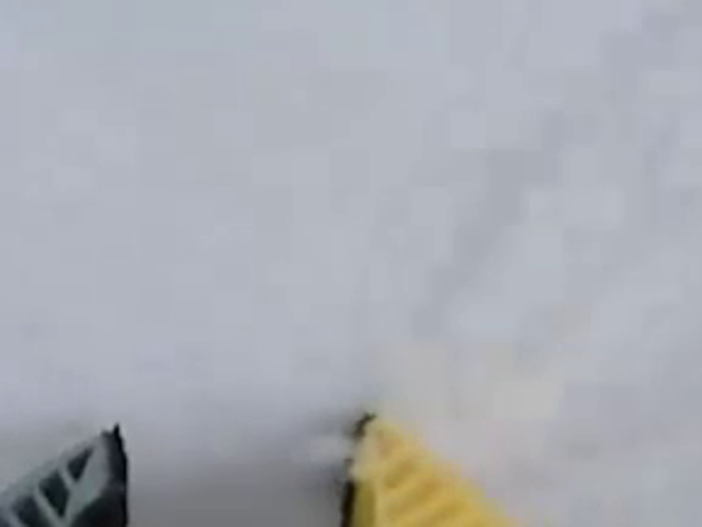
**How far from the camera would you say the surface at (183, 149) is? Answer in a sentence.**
I'd estimate 13.4 centimetres.

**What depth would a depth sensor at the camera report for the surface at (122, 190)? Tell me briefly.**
Maybe 13.5 centimetres.

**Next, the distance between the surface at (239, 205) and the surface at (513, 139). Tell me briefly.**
Around 3.4 centimetres.

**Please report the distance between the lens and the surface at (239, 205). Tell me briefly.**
Estimated at 13.6 centimetres.

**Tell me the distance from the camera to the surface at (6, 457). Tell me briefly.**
Estimated at 14.4 centimetres.

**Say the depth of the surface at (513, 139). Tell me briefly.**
Looks like 13.5 centimetres.

